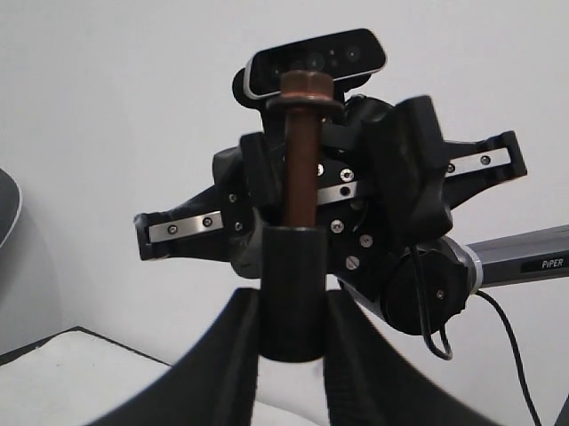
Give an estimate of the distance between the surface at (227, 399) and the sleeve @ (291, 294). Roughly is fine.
About 4 centimeters, straight-line.
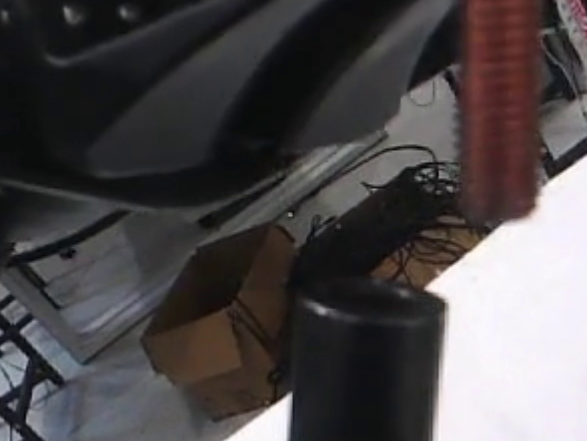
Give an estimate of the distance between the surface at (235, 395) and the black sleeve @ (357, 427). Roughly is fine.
About 213 centimeters, straight-line.
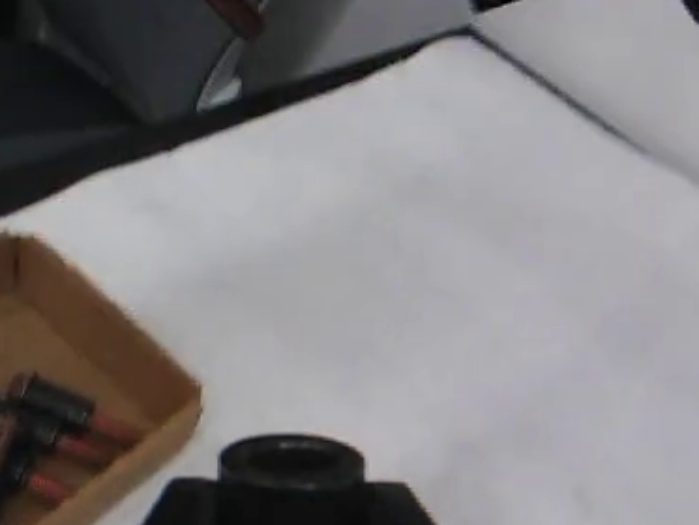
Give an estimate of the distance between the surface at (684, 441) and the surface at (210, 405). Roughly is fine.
About 30 centimeters, straight-line.
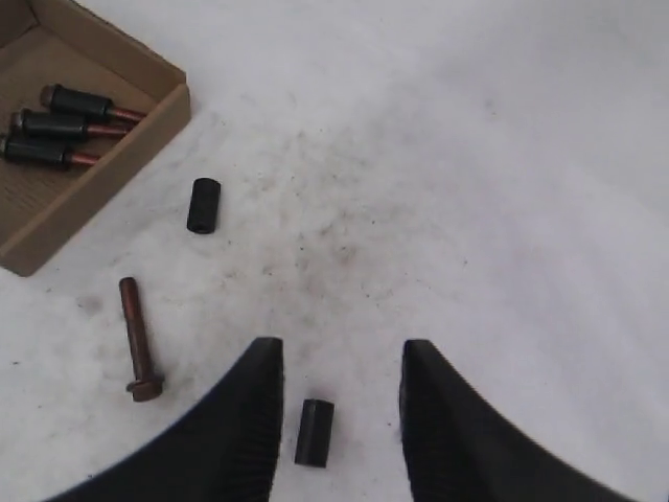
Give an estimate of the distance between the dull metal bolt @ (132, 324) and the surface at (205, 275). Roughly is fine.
About 5 centimeters, straight-line.
